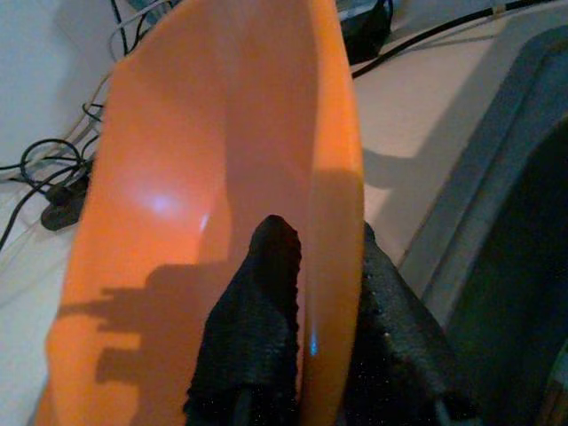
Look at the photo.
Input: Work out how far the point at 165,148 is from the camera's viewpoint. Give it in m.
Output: About 0.202 m.
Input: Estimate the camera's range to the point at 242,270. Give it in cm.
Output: About 7.2 cm.
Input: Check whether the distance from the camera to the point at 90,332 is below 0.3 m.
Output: Yes.
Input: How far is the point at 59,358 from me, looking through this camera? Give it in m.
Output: About 0.174 m.
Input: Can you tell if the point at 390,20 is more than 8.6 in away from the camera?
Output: Yes.
